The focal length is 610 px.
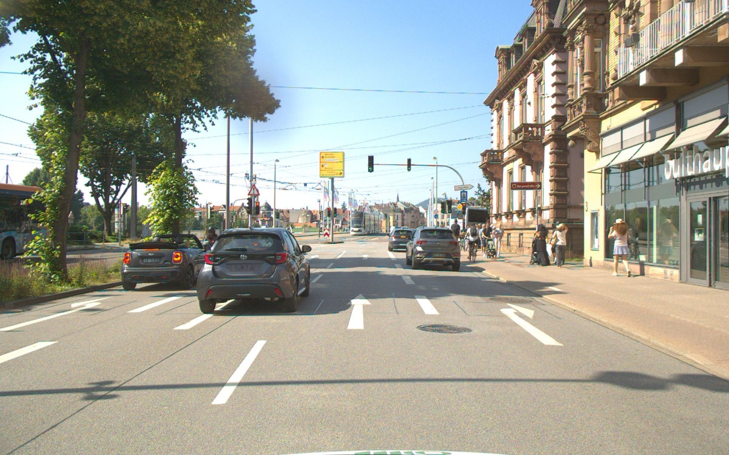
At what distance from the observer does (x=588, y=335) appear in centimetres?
905

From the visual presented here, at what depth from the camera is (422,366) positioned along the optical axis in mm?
6587

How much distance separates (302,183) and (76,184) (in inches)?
1761

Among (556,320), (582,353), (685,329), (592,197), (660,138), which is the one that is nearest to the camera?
(582,353)

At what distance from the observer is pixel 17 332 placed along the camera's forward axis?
889 cm

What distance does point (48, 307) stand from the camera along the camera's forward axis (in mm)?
12011

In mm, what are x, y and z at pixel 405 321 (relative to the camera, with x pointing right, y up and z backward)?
(557, -1489, -9761)

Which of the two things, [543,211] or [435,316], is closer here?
[435,316]

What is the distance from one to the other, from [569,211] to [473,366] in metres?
23.7

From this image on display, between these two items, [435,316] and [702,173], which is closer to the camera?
[435,316]

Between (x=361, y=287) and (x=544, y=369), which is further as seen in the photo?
(x=361, y=287)

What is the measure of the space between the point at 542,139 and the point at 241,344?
83.4 feet

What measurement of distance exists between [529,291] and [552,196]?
14.6 metres

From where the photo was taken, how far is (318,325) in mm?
9331

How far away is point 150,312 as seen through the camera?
35.7ft

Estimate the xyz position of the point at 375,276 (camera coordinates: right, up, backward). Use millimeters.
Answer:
(165, -1570, -19270)

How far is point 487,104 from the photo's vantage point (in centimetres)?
4419

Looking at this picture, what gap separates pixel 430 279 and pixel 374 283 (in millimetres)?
2507

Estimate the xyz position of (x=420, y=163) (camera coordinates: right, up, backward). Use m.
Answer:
(3.63, 4.11, -44.24)

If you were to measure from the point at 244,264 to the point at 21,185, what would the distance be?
2342cm

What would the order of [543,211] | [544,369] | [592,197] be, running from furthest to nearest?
1. [543,211]
2. [592,197]
3. [544,369]

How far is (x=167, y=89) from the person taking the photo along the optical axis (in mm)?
18540

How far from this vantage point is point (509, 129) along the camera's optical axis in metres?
38.6
